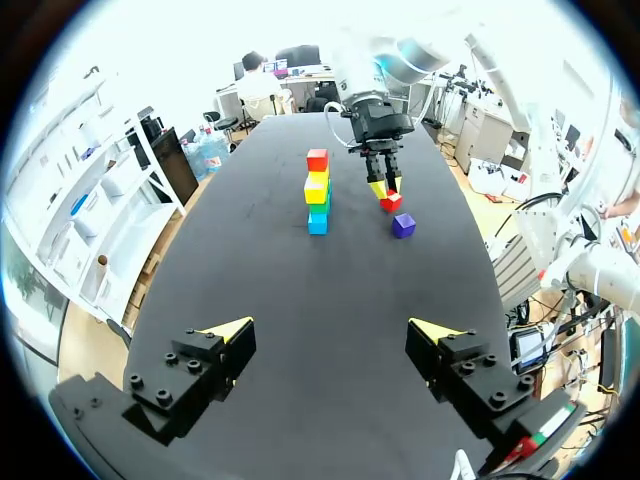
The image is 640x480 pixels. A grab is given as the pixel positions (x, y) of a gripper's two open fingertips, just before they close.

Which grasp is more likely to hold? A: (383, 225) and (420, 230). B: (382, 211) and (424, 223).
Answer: A

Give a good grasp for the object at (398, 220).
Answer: [[380, 223], [424, 233]]

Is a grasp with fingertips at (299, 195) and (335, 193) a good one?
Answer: Yes

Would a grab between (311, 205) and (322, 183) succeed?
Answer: No

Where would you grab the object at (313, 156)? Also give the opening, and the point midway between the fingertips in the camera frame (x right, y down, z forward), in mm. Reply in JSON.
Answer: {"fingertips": [[301, 171], [333, 173]], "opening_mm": 58, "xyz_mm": [-22, -125, 349]}

